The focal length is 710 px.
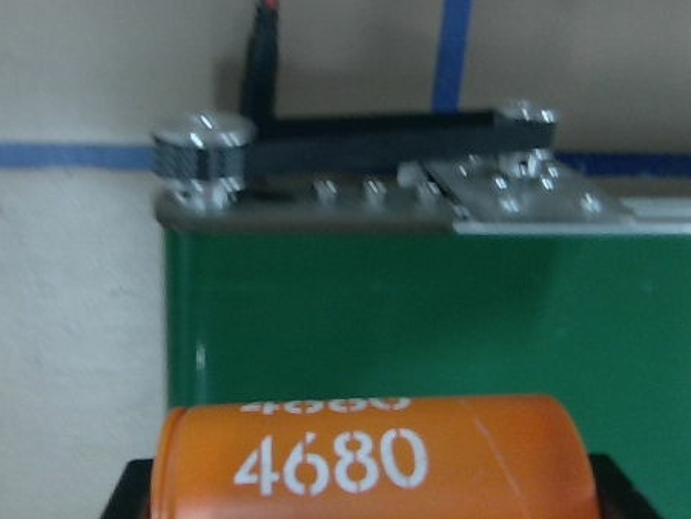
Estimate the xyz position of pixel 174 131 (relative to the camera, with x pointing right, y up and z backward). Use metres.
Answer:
(-0.044, 0.033, -0.181)

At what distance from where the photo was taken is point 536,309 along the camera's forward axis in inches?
8.40

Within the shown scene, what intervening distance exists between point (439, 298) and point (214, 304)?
0.211 ft

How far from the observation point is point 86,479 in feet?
0.989

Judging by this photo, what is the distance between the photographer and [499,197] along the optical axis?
0.200 meters

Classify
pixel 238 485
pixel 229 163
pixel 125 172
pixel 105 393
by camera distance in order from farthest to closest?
1. pixel 105 393
2. pixel 125 172
3. pixel 229 163
4. pixel 238 485

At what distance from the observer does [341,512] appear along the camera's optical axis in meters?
0.125

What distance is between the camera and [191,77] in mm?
233

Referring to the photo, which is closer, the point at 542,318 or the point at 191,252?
the point at 191,252

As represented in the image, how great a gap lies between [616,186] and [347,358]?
13.3cm

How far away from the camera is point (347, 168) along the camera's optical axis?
192 millimetres

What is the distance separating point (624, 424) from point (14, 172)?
0.720 ft

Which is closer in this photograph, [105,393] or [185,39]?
[185,39]

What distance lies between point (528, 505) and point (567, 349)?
100mm

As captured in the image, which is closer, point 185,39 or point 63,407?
point 185,39

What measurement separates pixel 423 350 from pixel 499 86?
10.0cm

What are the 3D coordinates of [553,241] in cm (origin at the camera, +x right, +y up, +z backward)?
(5.9, 0.5, -20.6)

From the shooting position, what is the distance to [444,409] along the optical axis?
142 millimetres

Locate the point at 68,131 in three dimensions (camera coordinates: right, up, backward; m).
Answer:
(-0.095, 0.044, -0.237)

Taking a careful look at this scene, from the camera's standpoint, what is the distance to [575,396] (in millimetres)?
228

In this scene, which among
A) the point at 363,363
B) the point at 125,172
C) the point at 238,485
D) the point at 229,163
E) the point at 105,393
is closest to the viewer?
the point at 238,485

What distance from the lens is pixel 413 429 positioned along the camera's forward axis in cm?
13.7

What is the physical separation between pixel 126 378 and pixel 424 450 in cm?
18.2
